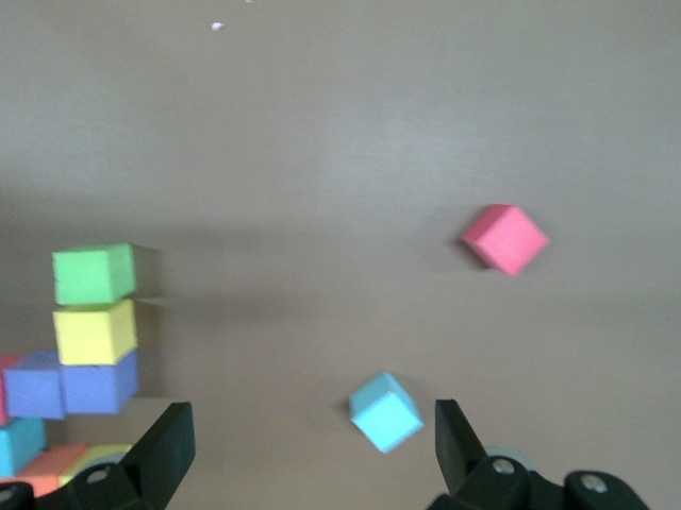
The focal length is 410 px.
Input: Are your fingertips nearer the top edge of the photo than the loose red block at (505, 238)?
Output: No.
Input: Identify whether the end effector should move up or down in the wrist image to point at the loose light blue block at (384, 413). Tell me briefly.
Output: Down.
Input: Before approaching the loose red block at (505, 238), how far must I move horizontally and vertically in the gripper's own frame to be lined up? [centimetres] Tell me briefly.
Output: Move 19.9 cm right and 4.5 cm up.
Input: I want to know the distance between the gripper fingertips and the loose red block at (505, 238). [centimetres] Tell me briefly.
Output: 37.0 cm from the fingertips.
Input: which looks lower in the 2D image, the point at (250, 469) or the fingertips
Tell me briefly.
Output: In the 2D image, the point at (250, 469) appears lower than the fingertips.
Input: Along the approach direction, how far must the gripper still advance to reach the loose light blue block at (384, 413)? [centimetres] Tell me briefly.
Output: I'd say 31.1 cm.
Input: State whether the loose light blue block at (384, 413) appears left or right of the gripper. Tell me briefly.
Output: It's right for the loose light blue block at (384, 413).
